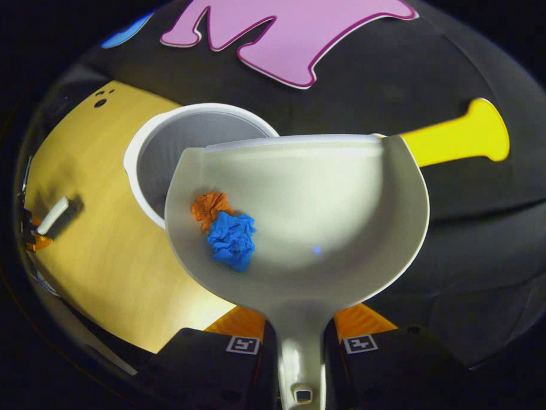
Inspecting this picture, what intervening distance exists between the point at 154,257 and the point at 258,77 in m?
0.48

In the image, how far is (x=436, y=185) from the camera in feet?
1.15

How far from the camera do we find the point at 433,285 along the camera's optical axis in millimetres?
404

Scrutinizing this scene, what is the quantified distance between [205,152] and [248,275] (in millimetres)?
138

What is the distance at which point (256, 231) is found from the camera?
0.17m

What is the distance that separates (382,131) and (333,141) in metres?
0.22

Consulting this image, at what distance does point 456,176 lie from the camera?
0.29m

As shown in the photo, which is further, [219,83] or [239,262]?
[219,83]

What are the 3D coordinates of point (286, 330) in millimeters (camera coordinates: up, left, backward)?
(-80, -5, -86)

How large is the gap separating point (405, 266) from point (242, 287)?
11.8cm

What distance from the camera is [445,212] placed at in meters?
0.40

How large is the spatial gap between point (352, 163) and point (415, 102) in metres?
0.21

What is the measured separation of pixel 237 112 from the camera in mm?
297

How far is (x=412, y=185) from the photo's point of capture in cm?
13.0

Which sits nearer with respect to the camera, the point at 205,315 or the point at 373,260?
the point at 373,260

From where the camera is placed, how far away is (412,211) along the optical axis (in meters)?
0.12

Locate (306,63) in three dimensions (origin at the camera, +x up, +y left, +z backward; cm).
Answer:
(24.6, -4.1, -21.1)

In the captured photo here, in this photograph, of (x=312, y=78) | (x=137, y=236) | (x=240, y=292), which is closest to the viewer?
(x=240, y=292)

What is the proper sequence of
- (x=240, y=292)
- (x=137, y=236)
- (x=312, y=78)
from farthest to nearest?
(x=137, y=236) → (x=312, y=78) → (x=240, y=292)

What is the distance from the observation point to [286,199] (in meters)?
0.17

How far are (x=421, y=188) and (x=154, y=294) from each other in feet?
1.82

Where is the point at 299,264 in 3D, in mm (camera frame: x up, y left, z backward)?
(-57, -21, -152)

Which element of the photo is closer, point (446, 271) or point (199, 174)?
point (199, 174)
